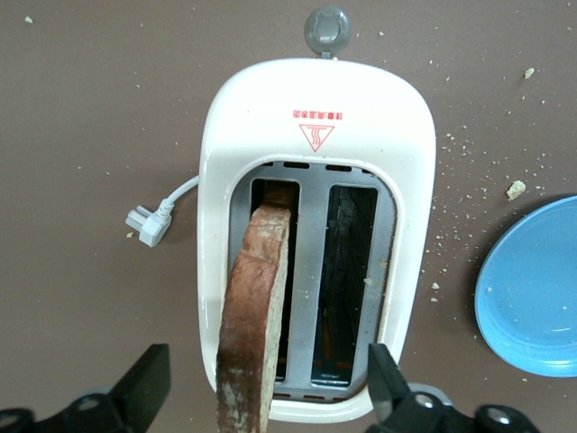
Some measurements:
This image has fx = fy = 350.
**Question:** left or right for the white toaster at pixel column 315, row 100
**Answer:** right

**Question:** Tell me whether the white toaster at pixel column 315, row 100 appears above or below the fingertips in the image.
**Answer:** above

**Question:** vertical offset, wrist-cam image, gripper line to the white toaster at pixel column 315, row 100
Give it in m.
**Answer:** up 0.12 m

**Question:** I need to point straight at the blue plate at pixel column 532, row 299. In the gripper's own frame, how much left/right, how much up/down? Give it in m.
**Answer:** right 0.26 m; down 0.04 m

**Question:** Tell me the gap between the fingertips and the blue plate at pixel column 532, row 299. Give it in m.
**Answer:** approx. 0.33 m

